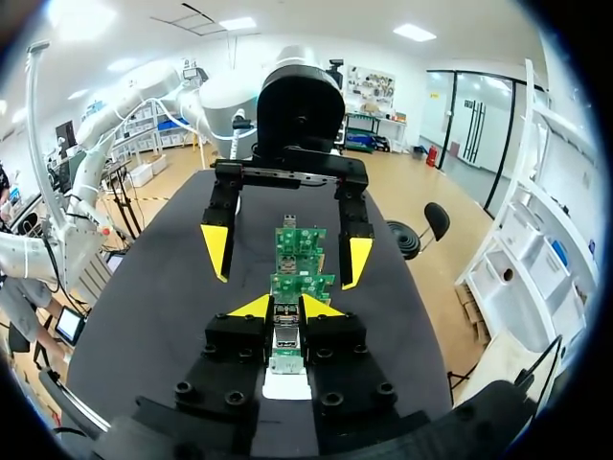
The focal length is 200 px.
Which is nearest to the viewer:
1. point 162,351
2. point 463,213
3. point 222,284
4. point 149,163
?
point 162,351

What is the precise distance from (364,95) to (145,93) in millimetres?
4302

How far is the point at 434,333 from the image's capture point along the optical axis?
25.3 cm

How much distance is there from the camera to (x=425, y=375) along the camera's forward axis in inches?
7.69

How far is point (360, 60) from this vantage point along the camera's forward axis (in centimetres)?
298.1

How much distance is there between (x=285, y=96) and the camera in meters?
0.120

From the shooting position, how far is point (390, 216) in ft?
6.256

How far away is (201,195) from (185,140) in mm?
4178

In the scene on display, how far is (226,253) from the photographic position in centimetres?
13.2

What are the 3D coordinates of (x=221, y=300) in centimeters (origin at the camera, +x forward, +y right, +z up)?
(32.2, -12.8, -13.4)

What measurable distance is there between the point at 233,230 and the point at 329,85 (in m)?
0.125

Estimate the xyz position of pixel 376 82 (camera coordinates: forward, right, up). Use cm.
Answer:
(324.8, 173.2, 298.3)

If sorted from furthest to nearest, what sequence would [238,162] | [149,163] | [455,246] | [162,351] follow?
[149,163]
[455,246]
[162,351]
[238,162]

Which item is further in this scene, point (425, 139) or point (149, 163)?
point (425, 139)

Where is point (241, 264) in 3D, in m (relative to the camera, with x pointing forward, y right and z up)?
(0.395, -0.107, -0.082)

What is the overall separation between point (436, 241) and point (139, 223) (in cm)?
298.8

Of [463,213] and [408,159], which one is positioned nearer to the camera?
[463,213]

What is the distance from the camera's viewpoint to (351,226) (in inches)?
5.90

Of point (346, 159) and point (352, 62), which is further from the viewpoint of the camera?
point (352, 62)

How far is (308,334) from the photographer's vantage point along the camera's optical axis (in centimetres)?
7.2

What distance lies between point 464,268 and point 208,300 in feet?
6.350

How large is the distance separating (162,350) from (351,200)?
1.131 feet

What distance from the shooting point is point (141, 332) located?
239 mm
